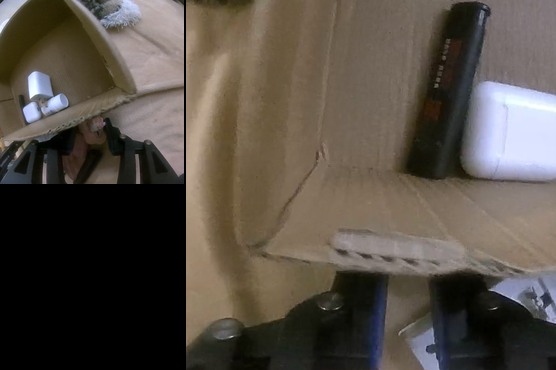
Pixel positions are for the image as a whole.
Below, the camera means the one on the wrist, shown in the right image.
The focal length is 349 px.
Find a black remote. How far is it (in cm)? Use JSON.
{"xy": [449, 92], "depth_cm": 14.6}
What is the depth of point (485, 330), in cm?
7.3
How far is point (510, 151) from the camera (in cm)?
14.3
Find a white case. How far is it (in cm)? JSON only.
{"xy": [516, 130], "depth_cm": 14.4}
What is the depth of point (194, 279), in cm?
11.8
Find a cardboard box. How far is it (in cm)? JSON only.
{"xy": [523, 227], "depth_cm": 8.7}
